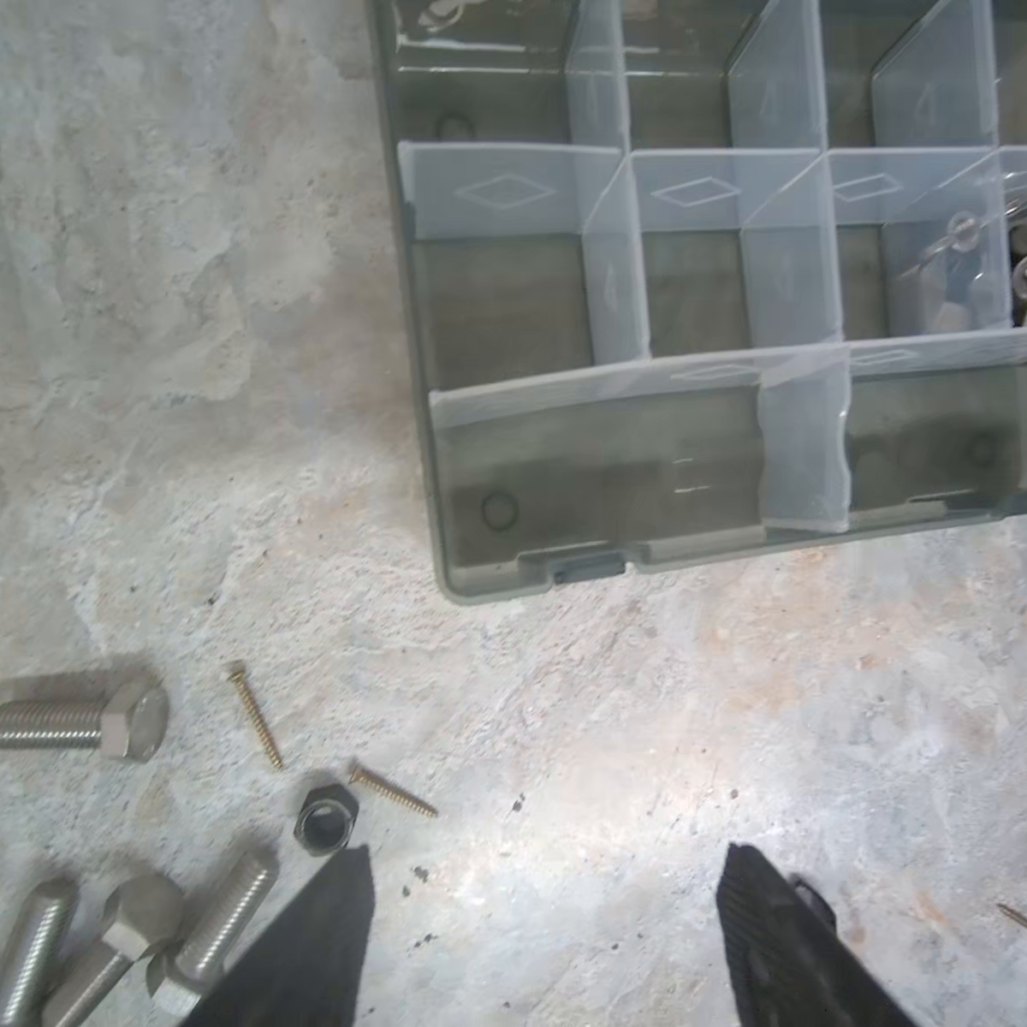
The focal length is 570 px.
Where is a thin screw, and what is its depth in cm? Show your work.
Position in the image: (361, 775)
Endpoints: (349, 769), (427, 816)
Size in the image = √((427 − 349)² + (816 − 769)²) = 91 px
True size ≈ 3.6 cm
Depth = focal length × true size / size in the image = 570 × 3.6 / 91 = 22.5 cm
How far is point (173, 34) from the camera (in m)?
0.211
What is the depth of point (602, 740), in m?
0.250
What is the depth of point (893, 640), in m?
0.278
